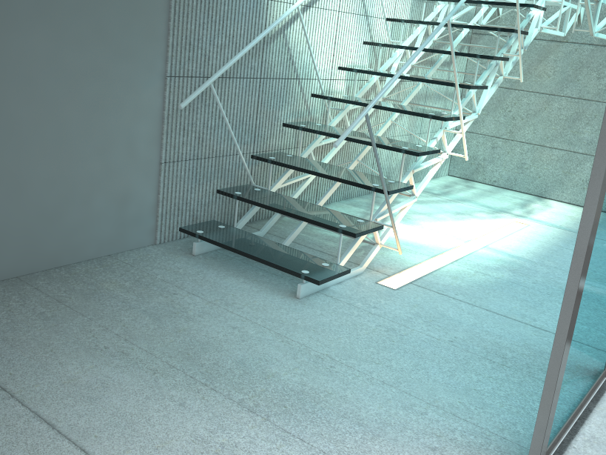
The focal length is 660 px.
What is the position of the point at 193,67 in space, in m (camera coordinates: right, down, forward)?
(-0.52, -0.76, 3.05)

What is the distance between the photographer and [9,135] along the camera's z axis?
244 cm

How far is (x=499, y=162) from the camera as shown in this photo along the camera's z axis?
5.42 metres

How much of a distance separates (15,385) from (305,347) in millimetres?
945

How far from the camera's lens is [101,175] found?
111 inches

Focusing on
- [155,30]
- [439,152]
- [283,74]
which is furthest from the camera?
[283,74]

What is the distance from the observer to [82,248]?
2.85m

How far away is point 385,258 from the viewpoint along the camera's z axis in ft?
11.1

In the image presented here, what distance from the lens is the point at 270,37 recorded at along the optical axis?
3.43m

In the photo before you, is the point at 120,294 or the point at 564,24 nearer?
the point at 120,294

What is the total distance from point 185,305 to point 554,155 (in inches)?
144

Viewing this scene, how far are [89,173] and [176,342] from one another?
3.06 feet

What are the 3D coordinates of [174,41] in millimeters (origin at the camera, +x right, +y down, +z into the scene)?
(-580, -842, 2922)

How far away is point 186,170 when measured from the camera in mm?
3202

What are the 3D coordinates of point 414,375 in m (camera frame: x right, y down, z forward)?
(0.38, 0.49, 2.24)

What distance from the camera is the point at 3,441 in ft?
5.46

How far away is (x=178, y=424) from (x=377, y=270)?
5.18 feet

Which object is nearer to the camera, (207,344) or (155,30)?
(207,344)

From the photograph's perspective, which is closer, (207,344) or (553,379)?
(553,379)

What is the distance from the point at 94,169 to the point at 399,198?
2.48 m

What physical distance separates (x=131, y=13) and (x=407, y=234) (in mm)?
1976

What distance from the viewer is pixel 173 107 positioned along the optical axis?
9.94 ft

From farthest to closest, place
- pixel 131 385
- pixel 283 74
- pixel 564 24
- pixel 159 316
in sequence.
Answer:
pixel 564 24
pixel 283 74
pixel 159 316
pixel 131 385
